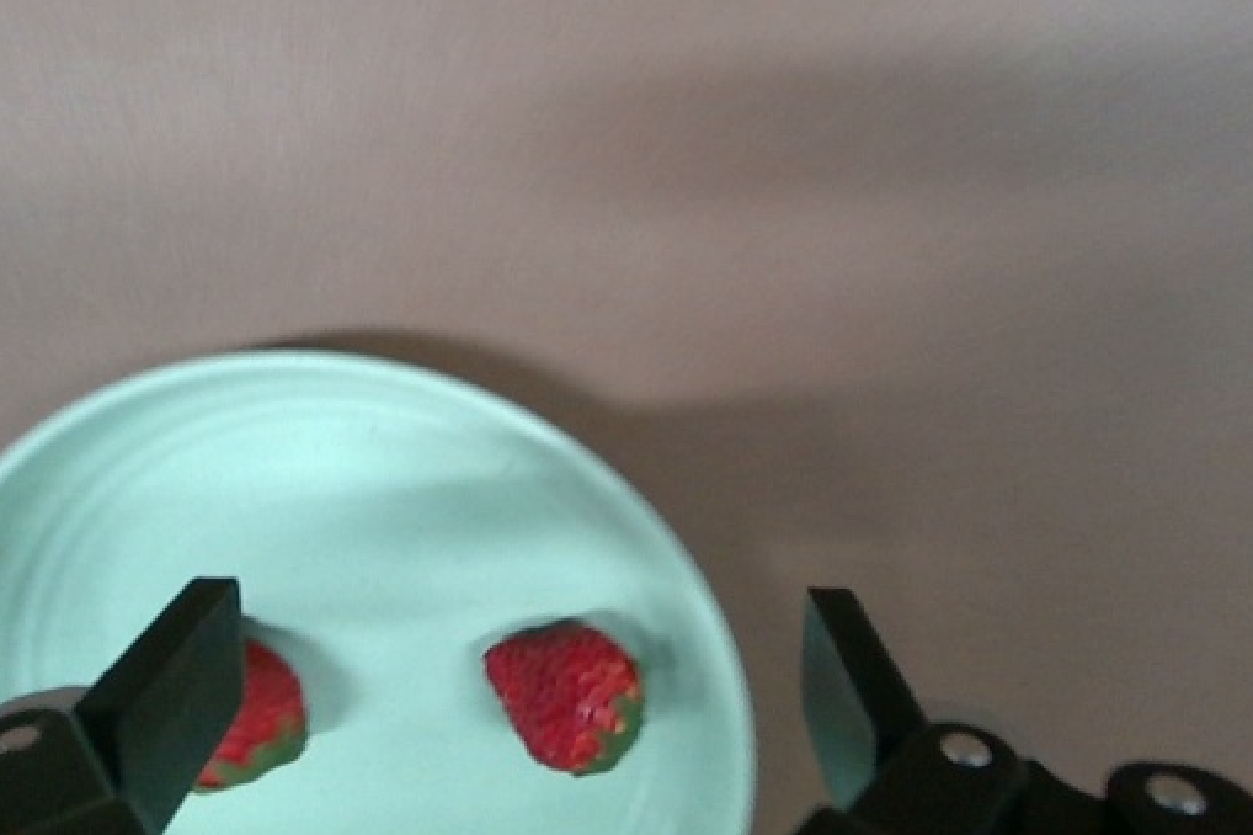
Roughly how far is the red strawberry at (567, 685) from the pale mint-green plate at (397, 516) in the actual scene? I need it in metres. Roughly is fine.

Around 0.06 metres, point to point.

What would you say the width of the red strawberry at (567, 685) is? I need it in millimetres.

Just about 30 millimetres.

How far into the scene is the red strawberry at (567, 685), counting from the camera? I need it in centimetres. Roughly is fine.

The camera is 21 centimetres from the red strawberry at (567, 685).

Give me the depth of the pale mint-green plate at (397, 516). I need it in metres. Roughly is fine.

The depth is 0.23 metres.

